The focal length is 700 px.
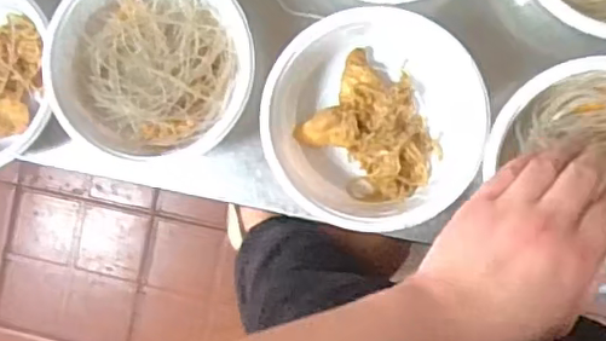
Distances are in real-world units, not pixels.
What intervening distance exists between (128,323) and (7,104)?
3.064ft

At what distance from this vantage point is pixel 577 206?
0.466 metres

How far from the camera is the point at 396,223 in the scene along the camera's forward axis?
0.572 metres

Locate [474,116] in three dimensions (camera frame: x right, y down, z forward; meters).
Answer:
(0.142, -0.046, 0.604)

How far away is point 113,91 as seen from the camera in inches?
23.11

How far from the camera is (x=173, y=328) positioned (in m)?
1.491

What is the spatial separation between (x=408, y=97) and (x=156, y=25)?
0.221 metres

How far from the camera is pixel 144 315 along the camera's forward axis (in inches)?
57.79

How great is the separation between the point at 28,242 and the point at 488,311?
122.4 cm

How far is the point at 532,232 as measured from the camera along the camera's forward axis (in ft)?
1.501

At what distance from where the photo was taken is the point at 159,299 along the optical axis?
1.473 metres

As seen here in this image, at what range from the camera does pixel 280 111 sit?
57.0 cm

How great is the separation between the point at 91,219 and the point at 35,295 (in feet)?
0.706

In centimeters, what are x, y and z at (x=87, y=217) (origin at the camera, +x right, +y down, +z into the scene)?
(-45.3, 9.7, 143.7)

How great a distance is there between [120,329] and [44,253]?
0.230 meters

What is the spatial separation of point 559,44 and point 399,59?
146mm

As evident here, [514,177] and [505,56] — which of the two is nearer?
[514,177]

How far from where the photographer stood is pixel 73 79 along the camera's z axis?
0.581m

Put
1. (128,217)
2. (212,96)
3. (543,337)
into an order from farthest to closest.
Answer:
1. (128,217)
2. (212,96)
3. (543,337)

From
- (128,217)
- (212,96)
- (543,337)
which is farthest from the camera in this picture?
(128,217)

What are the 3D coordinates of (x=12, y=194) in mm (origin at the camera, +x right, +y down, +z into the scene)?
(-616, 50, 1432)

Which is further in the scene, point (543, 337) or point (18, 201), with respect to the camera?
point (18, 201)

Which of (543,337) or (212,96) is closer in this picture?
(543,337)
